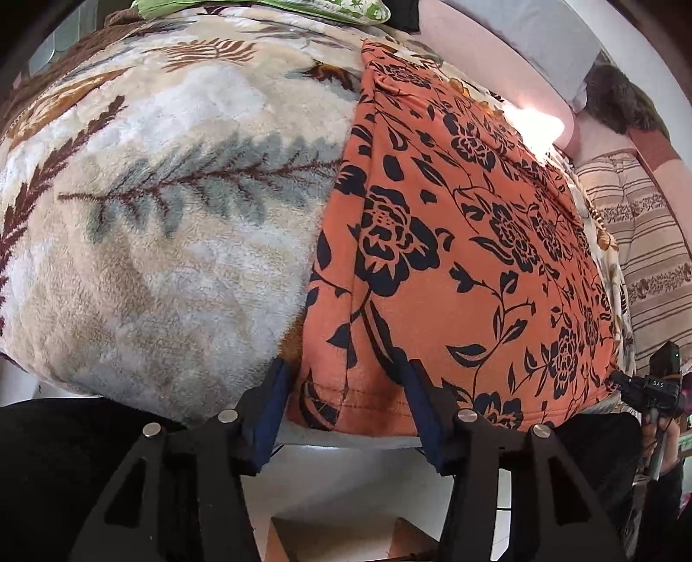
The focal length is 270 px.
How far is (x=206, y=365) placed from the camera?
0.10 meters

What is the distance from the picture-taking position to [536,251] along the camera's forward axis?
213 millimetres

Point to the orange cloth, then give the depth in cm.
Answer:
[454, 242], 16.0 cm

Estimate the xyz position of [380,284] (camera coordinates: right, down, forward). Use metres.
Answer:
(0.017, -0.006, 0.131)

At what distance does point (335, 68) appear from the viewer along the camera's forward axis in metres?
0.20

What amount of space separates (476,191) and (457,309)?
0.410 feet

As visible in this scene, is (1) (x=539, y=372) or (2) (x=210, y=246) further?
(1) (x=539, y=372)

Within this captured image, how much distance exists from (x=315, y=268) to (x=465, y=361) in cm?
10.1

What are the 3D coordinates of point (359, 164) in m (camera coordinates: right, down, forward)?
(0.009, -0.081, 0.149)

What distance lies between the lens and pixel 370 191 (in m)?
0.15

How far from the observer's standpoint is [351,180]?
5.52 inches

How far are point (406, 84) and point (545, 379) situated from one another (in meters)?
0.33

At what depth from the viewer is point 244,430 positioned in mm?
68

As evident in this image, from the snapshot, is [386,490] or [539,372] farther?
[386,490]

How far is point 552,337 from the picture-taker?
182 mm

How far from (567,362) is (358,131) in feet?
0.92

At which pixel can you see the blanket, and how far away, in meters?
(164, 225), 0.100 meters

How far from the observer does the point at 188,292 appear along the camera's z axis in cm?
10.1

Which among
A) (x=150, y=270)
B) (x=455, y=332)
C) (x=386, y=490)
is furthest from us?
(x=386, y=490)
